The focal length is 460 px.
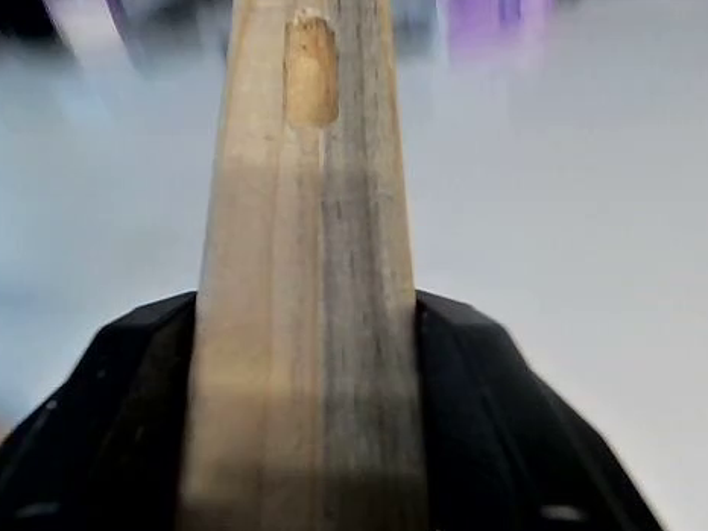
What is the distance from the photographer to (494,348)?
72 mm

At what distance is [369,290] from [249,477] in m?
0.038

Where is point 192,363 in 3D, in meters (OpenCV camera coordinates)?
(-0.029, 0.018, 0.080)

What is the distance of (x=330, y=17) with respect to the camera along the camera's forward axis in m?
0.109

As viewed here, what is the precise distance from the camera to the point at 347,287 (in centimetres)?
8.5

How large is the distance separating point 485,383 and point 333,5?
9.3 cm

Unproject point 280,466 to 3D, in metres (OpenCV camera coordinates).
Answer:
(-0.012, 0.032, 0.071)

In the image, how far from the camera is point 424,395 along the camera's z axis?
81mm

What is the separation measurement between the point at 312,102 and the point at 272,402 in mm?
63

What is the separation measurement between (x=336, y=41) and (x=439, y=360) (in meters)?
0.075

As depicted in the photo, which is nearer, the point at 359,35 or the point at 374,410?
the point at 374,410

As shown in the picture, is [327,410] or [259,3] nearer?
[327,410]

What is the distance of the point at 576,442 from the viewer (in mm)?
60

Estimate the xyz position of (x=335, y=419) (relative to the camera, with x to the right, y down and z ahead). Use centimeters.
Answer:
(-0.3, 2.5, 7.5)

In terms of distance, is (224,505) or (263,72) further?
(263,72)

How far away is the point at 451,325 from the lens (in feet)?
0.247

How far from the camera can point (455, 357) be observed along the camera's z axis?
0.073 meters

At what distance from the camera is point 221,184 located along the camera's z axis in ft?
0.305

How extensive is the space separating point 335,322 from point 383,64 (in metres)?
0.062

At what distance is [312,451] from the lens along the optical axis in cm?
7.2

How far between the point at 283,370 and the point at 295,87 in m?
0.062
